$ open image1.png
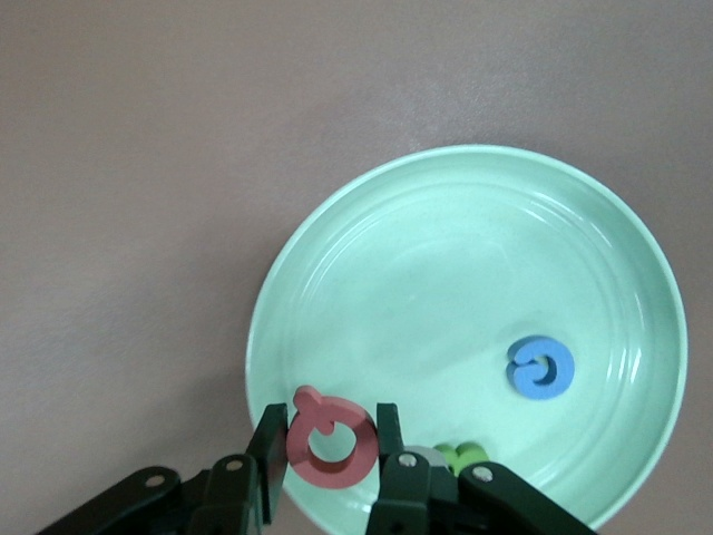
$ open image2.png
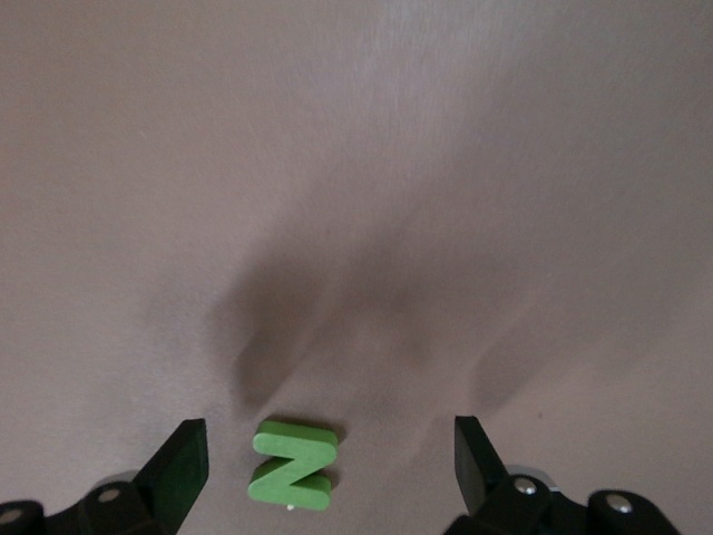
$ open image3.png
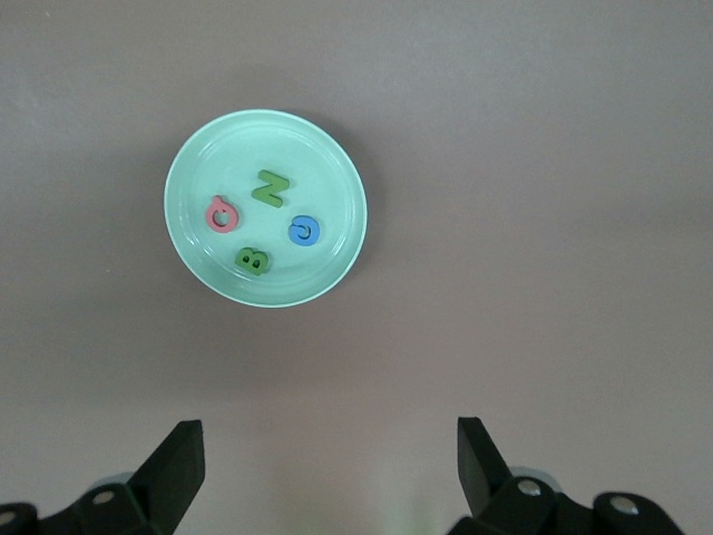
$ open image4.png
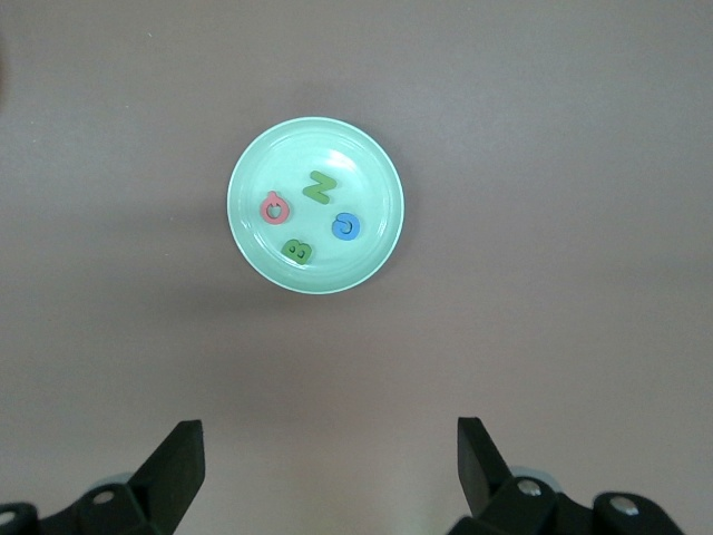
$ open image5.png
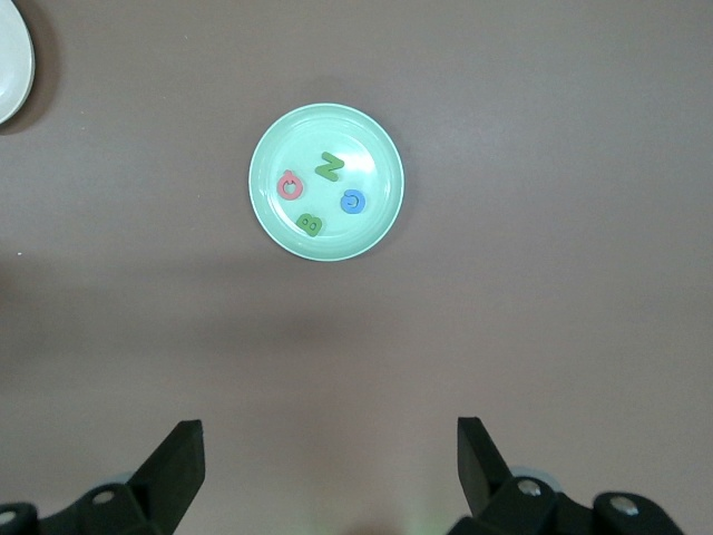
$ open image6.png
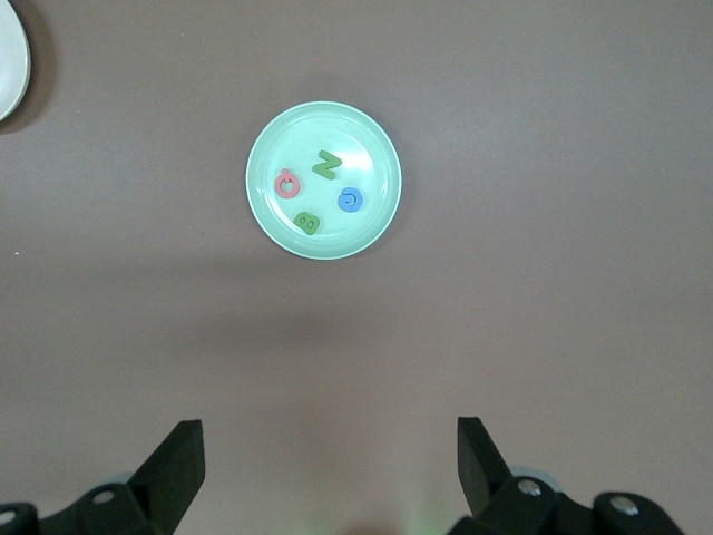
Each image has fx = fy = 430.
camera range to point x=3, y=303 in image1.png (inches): 8
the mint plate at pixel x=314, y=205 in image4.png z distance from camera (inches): 20
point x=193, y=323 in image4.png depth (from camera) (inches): 21
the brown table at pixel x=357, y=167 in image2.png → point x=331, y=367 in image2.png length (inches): 3
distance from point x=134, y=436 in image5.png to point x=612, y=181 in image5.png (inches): 30
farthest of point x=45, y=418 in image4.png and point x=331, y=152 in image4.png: point x=45, y=418 in image4.png
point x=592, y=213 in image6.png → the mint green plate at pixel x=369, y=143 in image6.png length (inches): 12
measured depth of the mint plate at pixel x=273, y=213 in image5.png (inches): 22
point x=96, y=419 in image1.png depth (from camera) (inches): 9
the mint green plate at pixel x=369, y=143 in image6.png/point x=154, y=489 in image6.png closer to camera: point x=154, y=489 in image6.png
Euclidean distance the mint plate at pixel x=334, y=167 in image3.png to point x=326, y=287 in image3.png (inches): 5
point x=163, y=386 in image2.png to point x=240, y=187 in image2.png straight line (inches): 3
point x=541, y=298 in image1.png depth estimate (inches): 8
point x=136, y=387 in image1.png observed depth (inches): 8
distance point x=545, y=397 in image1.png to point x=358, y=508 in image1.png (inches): 4
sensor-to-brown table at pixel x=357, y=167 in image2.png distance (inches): 6
